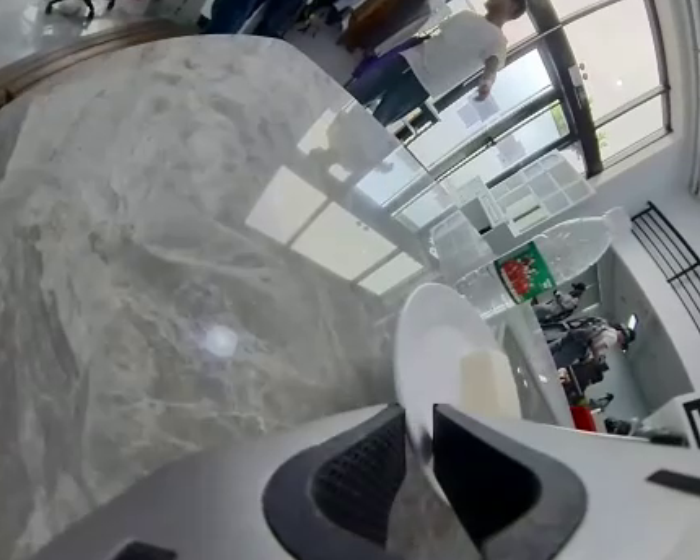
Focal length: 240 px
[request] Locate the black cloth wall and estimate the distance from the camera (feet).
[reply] No black cloth wall visible.
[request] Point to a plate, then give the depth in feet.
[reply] x=438, y=350, 0.5ft
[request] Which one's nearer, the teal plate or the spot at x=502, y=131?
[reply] Not in frame.
